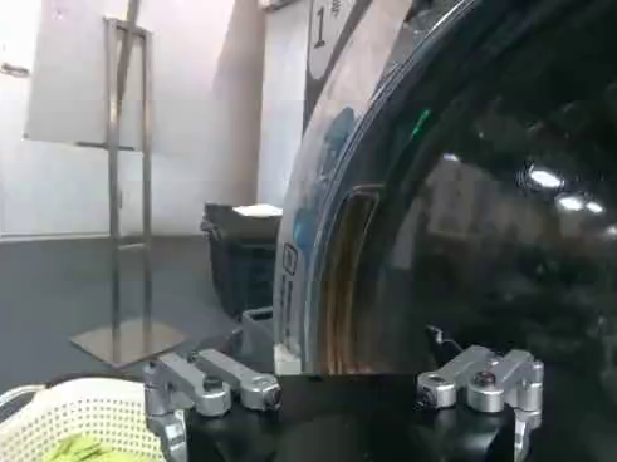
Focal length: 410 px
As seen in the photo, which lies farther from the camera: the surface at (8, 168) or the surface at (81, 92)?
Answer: the surface at (8, 168)
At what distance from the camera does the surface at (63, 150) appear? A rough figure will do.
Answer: 2.7 m
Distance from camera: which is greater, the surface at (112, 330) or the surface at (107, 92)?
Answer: the surface at (112, 330)
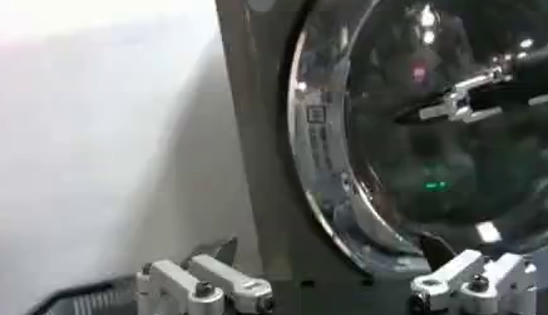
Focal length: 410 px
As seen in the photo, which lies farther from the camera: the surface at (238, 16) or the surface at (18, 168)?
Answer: the surface at (18, 168)
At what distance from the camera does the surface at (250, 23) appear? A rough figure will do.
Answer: 0.5 m
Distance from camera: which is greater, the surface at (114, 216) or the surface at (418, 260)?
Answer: the surface at (114, 216)
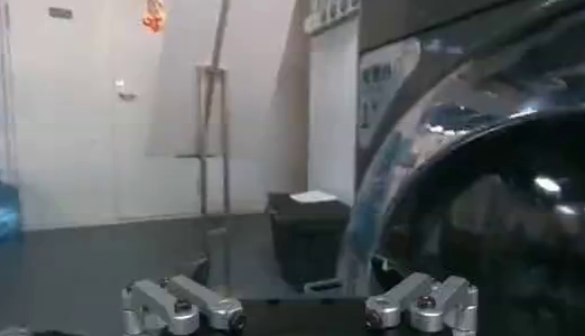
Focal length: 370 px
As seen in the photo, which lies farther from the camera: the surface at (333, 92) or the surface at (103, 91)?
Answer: the surface at (103, 91)
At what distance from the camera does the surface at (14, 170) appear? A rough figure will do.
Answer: 2.6 m
